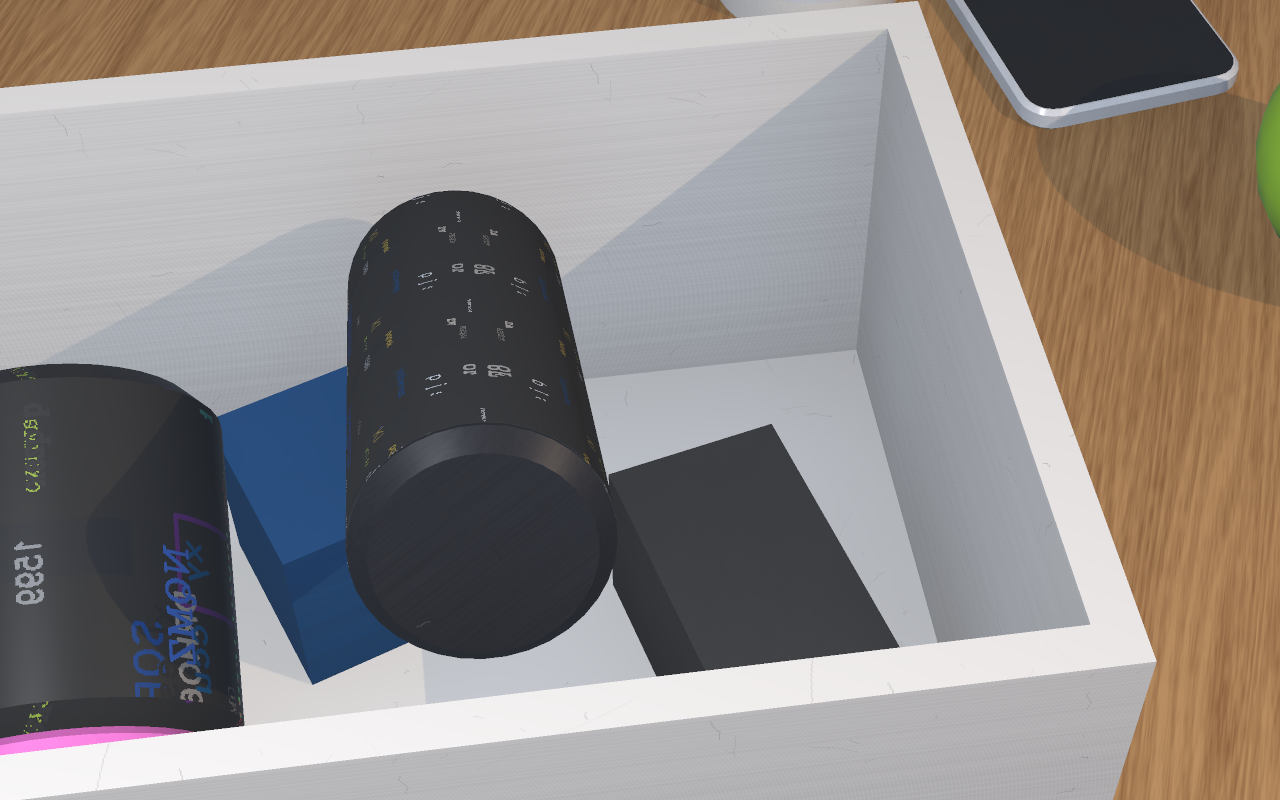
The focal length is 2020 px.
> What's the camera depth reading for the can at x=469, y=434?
382 millimetres
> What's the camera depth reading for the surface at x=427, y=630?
397 millimetres
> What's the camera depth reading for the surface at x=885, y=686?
373 millimetres
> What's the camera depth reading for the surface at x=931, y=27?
689 millimetres
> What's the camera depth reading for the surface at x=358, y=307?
465 millimetres
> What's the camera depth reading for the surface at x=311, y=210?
519 millimetres
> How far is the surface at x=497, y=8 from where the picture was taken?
700 millimetres
